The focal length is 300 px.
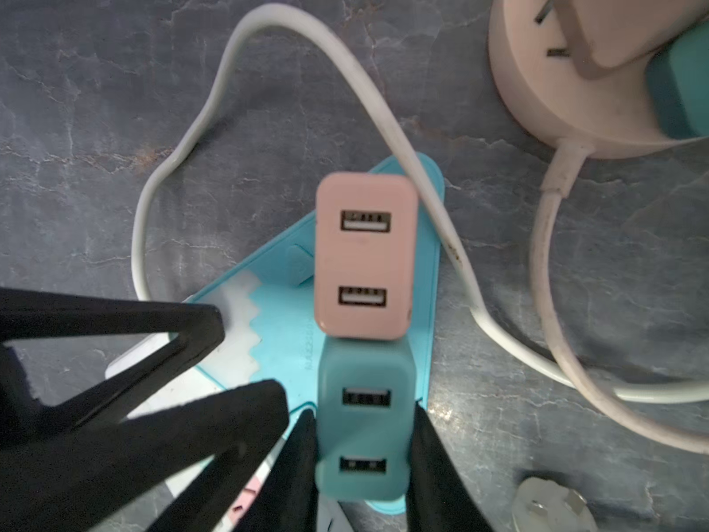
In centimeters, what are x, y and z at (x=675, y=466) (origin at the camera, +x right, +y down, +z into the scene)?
(14.7, 8.5, 13.7)

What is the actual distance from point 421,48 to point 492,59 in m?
0.03

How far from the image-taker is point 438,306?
0.498 ft

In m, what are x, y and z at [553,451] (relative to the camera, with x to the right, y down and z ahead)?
(0.099, 0.086, 0.150)

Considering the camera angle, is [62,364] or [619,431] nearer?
[619,431]

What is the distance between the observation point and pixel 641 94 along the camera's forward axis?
0.314 feet

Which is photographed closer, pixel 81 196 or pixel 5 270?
pixel 81 196

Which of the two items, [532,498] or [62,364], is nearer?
[532,498]

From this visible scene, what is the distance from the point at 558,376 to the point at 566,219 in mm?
66

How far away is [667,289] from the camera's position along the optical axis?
0.13 metres

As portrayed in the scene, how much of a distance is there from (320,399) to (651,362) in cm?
15.1

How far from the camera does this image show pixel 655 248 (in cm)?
12.5

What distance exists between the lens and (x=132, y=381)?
0.10m

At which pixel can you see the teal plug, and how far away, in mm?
(363, 364), 76 mm

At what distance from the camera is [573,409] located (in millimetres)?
144

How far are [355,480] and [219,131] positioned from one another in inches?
6.66

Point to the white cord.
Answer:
(390,136)

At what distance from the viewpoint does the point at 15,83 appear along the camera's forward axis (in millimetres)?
199

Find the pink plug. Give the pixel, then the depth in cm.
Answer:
(365, 258), 7.6 cm

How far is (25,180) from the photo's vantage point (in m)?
0.21
